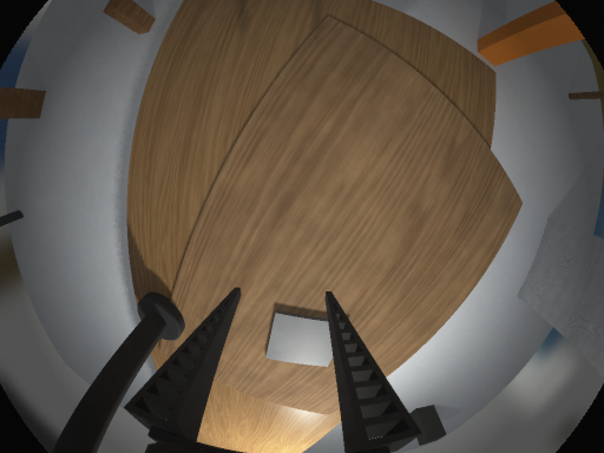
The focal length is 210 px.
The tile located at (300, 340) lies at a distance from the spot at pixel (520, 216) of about 156.5cm.
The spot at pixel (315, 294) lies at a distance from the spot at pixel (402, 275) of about 12.1cm.
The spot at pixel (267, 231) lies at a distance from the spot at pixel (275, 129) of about 11.5cm.
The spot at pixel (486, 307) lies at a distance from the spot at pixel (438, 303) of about 144.0cm.
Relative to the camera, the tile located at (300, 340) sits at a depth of 28.2cm.
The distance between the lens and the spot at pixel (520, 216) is 85.3cm.
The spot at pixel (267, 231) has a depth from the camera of 24.1cm.
